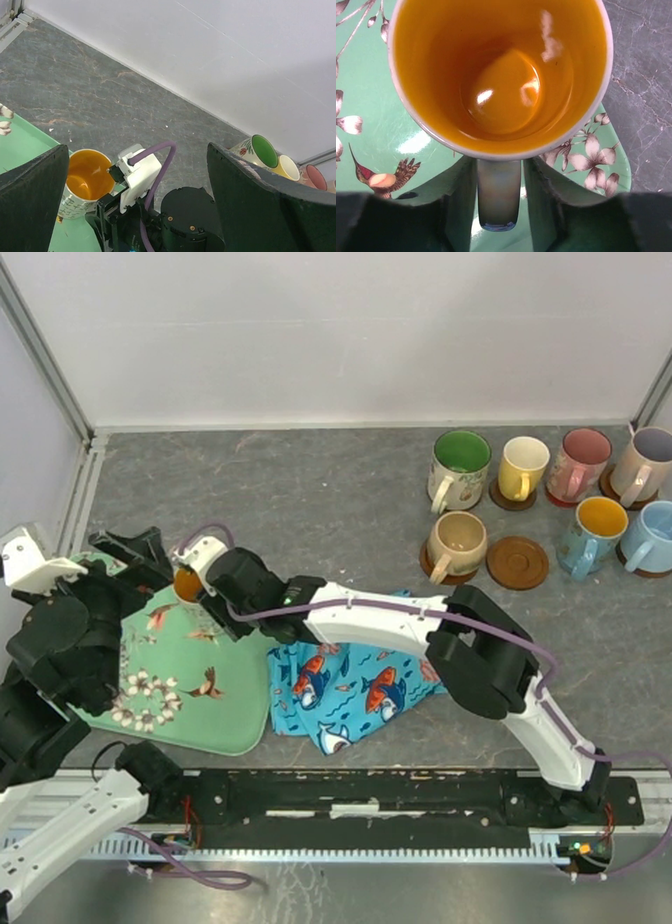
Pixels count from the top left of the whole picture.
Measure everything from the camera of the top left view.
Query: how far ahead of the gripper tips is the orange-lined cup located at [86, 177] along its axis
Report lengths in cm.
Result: The orange-lined cup located at [86, 177]: 12.9 cm.
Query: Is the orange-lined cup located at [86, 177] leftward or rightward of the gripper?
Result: left
